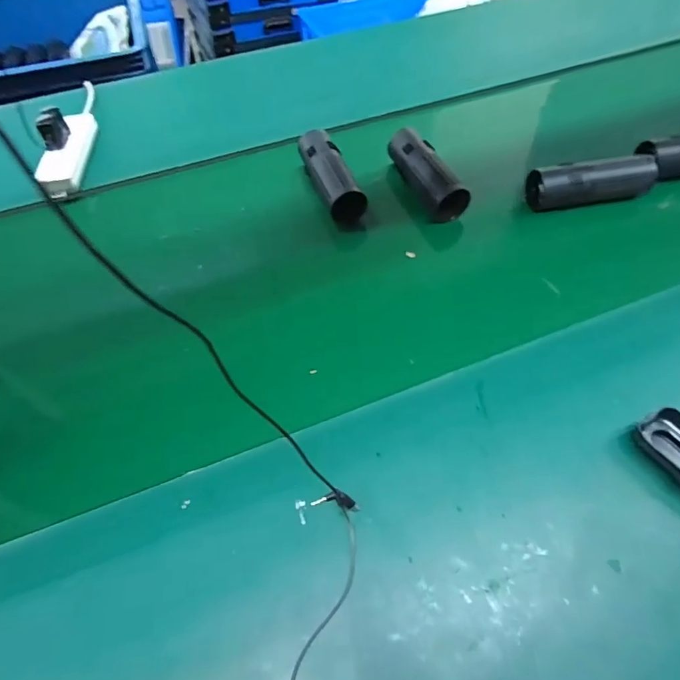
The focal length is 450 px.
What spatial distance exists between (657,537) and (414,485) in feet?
0.700

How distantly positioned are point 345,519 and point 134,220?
52.1cm

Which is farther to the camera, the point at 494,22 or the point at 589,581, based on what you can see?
the point at 494,22

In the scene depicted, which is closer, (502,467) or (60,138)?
(502,467)

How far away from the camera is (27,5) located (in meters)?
1.241

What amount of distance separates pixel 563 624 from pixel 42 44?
69.39 inches

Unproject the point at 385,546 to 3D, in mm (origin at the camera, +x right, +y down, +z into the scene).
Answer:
(39, 180, 395)

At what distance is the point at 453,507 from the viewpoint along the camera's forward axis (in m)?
0.419

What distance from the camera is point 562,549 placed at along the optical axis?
39.1 cm

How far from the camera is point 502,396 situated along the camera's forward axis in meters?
0.486

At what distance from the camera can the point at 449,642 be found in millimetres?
362

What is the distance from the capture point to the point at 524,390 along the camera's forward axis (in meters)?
0.490

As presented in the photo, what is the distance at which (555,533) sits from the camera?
397mm

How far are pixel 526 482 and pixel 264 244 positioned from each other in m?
0.461

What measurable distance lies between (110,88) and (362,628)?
115.0cm

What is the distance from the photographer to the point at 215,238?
2.082 feet

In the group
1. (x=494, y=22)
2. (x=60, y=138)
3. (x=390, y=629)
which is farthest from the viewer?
(x=494, y=22)

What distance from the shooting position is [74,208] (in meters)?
0.715

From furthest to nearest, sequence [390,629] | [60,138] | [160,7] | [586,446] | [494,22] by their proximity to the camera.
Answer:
[160,7] > [494,22] > [60,138] > [586,446] > [390,629]

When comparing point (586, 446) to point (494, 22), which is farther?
point (494, 22)

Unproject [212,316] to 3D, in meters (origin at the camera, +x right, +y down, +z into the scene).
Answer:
(-0.174, -0.033, 0.615)

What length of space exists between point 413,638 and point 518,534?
12.6 centimetres

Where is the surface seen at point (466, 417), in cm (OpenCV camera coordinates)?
(13.3, 8.1, 47.6)
